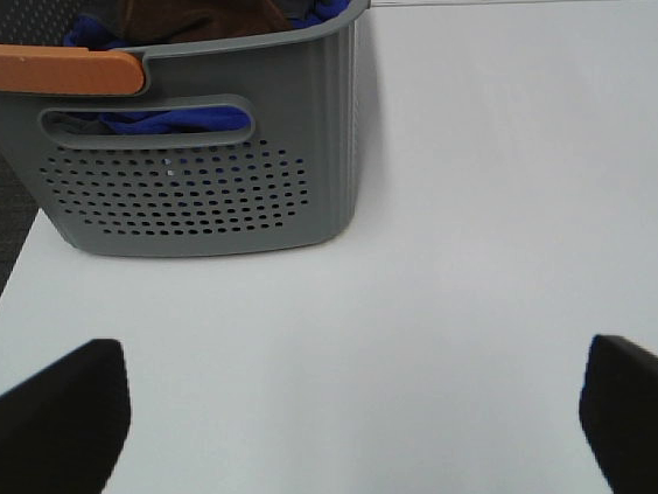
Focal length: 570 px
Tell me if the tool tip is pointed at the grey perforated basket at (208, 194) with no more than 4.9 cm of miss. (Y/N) N
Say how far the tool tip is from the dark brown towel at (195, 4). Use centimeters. 44.1 cm
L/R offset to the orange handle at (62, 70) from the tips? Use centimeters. 14.4 cm to the left
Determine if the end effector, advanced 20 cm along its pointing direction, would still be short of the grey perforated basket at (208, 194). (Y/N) Y
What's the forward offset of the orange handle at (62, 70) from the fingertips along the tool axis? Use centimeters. 19.9 cm
